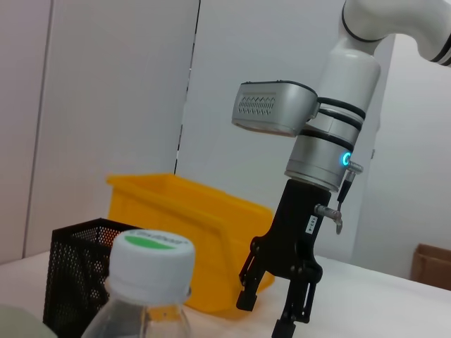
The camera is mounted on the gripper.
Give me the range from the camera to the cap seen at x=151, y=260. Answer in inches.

The cap seen at x=151, y=260 sits about 5.6 in away.

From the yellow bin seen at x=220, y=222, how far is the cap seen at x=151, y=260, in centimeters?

About 35.0 cm, straight-line.

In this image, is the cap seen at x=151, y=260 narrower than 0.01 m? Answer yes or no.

No.

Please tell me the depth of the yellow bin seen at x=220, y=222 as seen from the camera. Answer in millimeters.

Close to 492 mm.

